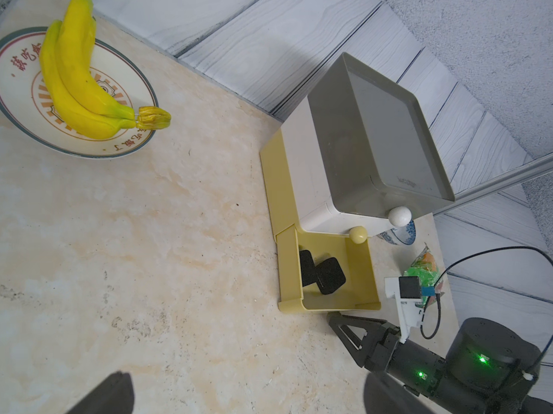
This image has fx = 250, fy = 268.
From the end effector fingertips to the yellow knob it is 357 mm.
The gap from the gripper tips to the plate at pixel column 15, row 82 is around 432 mm.
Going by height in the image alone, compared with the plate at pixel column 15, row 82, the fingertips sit lower.
